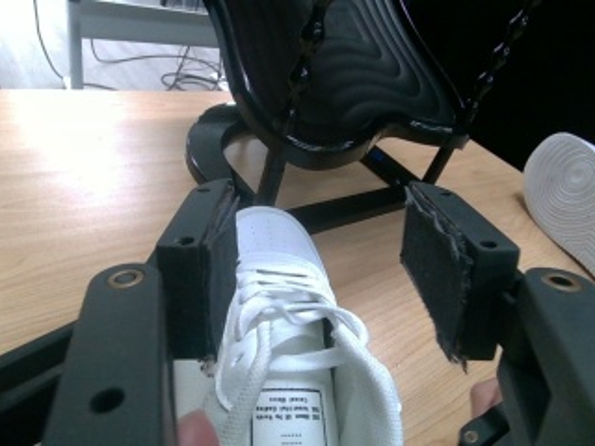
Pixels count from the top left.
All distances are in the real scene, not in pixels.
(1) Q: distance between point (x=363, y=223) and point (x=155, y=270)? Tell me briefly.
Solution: Best guess: 35.8cm.
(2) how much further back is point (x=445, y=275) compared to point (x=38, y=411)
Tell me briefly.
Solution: 2.8cm, approximately.
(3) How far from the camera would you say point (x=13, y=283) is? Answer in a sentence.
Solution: That's 25.6cm.
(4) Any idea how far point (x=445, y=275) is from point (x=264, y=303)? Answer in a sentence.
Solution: I get 11.3cm.
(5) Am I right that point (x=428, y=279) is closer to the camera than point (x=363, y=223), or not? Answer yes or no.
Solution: yes
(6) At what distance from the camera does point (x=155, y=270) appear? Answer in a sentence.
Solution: I'd say 7.7cm.
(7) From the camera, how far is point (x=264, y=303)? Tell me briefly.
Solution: 18.9cm.
